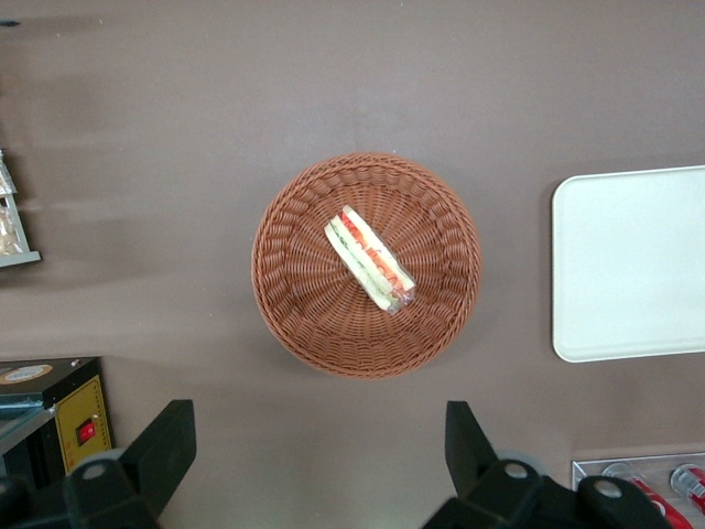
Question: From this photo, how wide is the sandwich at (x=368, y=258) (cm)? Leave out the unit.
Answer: 4.9

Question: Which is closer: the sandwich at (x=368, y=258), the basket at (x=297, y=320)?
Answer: sandwich

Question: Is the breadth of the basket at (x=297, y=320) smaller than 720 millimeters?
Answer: Yes.

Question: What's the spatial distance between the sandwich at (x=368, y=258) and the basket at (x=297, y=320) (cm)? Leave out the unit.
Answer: 15.4

